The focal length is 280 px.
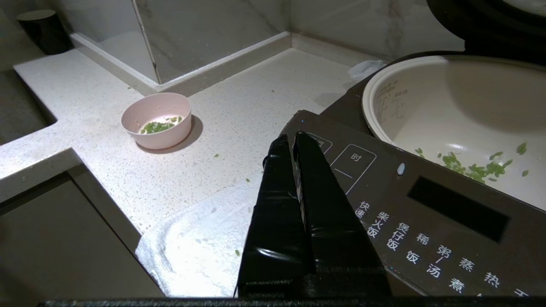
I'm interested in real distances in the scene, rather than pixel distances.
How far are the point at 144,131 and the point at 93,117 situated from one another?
138 mm

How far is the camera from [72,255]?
0.60m

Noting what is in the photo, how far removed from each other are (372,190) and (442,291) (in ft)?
0.18

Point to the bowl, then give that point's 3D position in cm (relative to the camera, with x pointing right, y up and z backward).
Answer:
(157, 120), at (-22.4, 6.8, -52.1)

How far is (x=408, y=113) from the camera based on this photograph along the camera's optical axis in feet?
1.12

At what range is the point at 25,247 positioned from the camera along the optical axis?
1.698 feet

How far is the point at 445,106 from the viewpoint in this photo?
0.35 metres

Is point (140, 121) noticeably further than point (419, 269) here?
Yes

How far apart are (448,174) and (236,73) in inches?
23.06

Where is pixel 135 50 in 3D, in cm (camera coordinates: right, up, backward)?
(-27.8, 20.9, -54.2)

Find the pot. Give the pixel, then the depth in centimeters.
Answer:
(460,111), 34.5 centimeters

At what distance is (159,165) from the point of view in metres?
0.44

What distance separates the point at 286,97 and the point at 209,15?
0.23m

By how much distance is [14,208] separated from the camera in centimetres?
47.3

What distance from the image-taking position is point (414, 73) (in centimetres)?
31.6

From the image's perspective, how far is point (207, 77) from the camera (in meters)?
0.61

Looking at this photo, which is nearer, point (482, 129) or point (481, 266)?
point (481, 266)

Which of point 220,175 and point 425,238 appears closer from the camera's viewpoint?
point 425,238

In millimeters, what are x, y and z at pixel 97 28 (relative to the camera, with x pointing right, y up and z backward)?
(-406, 293, -625)
